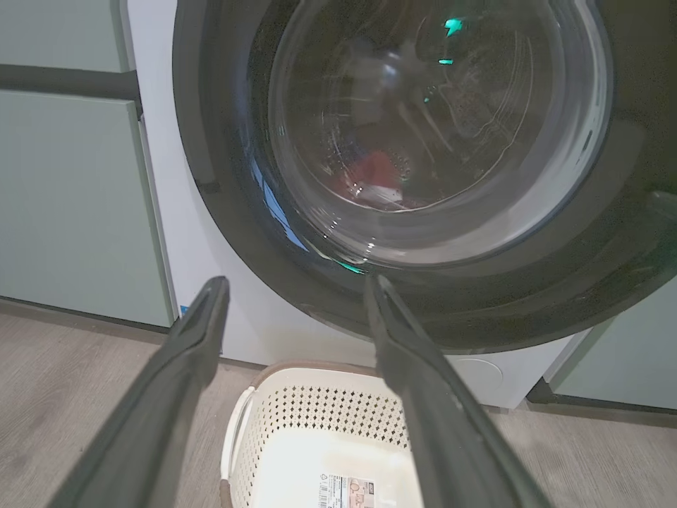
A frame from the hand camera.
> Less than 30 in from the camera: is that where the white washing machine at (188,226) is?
yep
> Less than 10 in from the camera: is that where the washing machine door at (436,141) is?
nope
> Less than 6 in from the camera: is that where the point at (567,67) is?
nope
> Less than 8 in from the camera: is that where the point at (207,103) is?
nope
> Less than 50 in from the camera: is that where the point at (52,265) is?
yep
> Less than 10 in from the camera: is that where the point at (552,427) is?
nope
